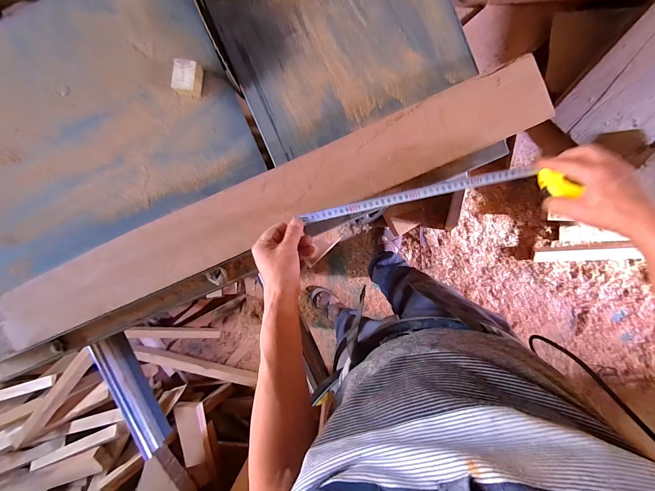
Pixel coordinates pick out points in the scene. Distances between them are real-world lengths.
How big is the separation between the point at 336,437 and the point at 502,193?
1.200 metres

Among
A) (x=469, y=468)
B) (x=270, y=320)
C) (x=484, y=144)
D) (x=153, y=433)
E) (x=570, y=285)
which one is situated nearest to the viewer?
(x=469, y=468)

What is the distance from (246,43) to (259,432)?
2.060 ft

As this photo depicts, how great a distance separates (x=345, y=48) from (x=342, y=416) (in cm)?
57.9

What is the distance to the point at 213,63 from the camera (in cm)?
55.0

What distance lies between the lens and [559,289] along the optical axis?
1212 millimetres

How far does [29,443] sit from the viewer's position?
108.4 centimetres

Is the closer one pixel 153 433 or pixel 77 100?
pixel 77 100

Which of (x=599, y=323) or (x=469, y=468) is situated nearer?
(x=469, y=468)

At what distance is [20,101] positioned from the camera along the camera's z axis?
1.882 feet

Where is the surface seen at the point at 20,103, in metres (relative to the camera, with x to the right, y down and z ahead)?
(-0.595, -0.276, 0.574)

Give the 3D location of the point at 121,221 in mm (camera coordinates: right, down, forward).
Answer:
(-399, -46, 572)

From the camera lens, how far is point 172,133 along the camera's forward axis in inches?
22.00

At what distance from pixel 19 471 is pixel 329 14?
195.0 cm

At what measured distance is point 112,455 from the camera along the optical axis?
1068 mm

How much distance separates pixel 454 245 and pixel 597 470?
1.094m

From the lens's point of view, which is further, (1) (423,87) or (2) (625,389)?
(2) (625,389)

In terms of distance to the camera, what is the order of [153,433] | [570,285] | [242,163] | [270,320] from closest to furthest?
[270,320], [242,163], [153,433], [570,285]

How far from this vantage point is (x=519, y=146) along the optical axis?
108.4 cm

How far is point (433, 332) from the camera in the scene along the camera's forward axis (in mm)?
381

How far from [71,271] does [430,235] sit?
111.3 cm

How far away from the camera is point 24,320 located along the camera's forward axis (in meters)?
0.558

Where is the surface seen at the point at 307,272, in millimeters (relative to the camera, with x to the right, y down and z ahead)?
(-87, 115, 1271)
